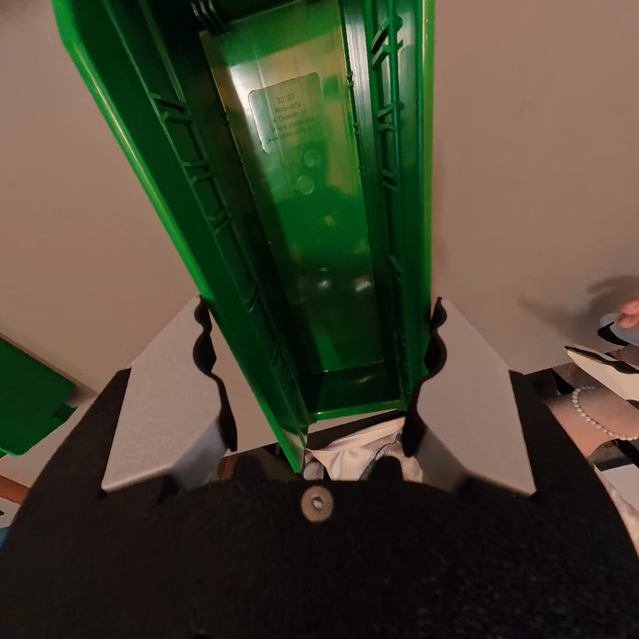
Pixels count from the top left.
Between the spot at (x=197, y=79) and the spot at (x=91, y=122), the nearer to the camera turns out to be the spot at (x=197, y=79).
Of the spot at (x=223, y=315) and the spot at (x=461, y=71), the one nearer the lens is the spot at (x=223, y=315).
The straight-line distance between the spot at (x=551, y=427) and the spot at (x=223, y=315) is 125 millimetres.
